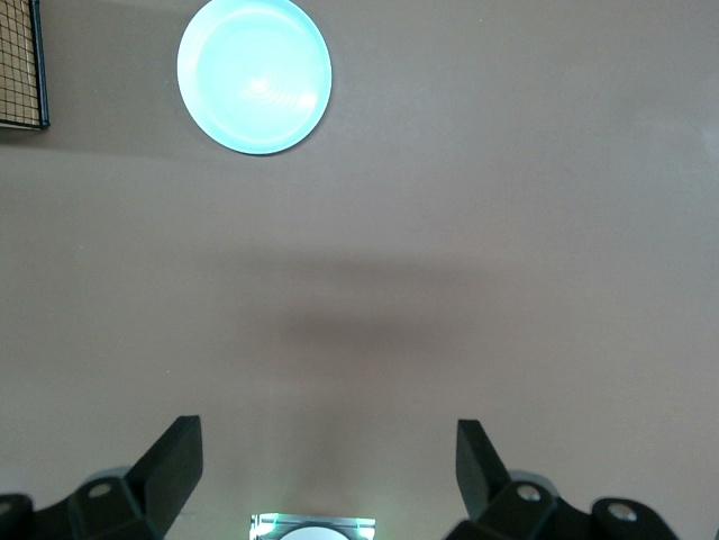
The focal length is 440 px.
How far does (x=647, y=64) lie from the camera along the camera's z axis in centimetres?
54.7

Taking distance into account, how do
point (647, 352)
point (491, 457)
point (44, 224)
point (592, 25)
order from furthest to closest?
point (647, 352) > point (44, 224) > point (592, 25) > point (491, 457)

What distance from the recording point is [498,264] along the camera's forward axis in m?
0.601

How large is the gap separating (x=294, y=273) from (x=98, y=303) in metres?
0.276

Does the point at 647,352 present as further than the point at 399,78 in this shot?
Yes

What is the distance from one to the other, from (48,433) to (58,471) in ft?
0.214

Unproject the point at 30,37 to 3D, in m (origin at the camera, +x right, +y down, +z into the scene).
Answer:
(-0.391, -0.276, 0.509)

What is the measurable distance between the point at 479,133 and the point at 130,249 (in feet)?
1.596

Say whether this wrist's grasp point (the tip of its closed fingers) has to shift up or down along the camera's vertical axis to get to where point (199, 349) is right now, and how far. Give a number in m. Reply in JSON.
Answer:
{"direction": "down", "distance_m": 0.050}

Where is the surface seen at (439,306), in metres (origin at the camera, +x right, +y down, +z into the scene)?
(0.109, 0.049, 0.613)

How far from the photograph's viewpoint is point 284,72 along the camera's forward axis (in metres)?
0.538

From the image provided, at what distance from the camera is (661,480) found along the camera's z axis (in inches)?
27.12

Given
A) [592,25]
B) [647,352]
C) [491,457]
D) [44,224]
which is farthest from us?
[647,352]

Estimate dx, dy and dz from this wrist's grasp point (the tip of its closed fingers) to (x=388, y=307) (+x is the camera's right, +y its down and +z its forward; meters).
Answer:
(0.047, -0.009, 0.447)

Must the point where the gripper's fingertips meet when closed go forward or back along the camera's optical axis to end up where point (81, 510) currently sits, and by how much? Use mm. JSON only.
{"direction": "back", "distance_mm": 65}

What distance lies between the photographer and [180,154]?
0.557 m

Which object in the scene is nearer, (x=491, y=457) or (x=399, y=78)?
(x=491, y=457)

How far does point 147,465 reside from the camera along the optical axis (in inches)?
4.64

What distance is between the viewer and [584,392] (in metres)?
0.649

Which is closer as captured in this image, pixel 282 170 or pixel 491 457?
pixel 491 457

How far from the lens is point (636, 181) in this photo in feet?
1.906

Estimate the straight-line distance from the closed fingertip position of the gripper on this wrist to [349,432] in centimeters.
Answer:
52.2

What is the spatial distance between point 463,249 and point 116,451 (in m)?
0.595

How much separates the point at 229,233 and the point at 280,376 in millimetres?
216

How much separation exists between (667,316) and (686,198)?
0.170m

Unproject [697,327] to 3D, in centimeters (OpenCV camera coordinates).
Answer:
(49.1, 8.2, 63.2)

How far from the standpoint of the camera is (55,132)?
546mm
